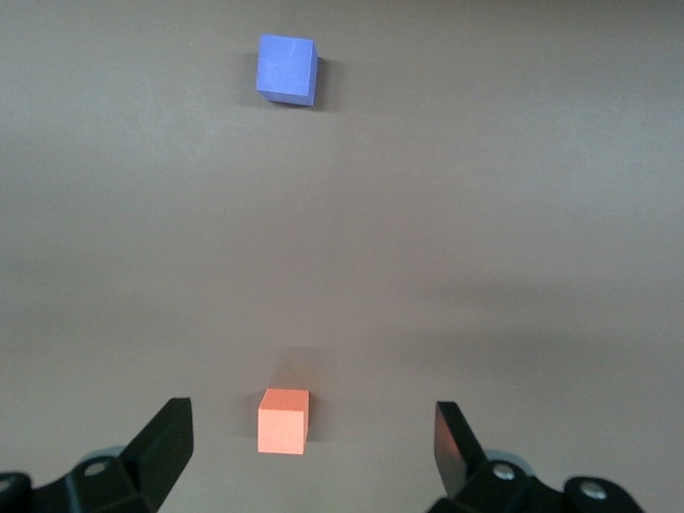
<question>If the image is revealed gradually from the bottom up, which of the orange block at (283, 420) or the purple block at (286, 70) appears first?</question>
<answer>the orange block</answer>
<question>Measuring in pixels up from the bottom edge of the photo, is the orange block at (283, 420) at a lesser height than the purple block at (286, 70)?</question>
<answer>yes</answer>
